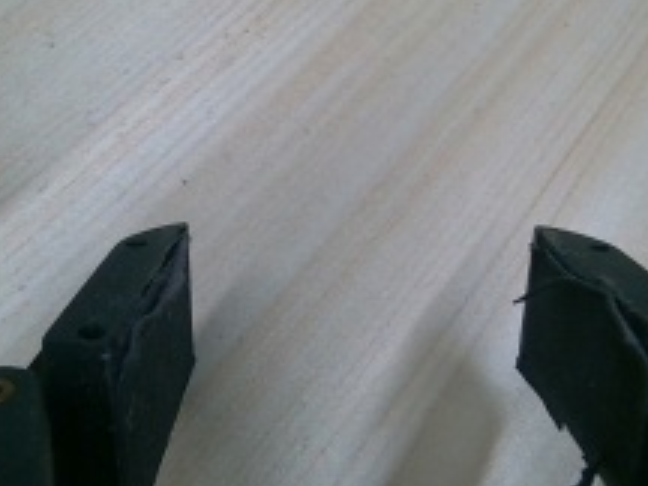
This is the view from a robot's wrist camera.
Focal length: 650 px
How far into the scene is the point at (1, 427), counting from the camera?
6.0 cm.

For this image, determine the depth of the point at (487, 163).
13.3 cm.

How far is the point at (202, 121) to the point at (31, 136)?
3.2 cm.

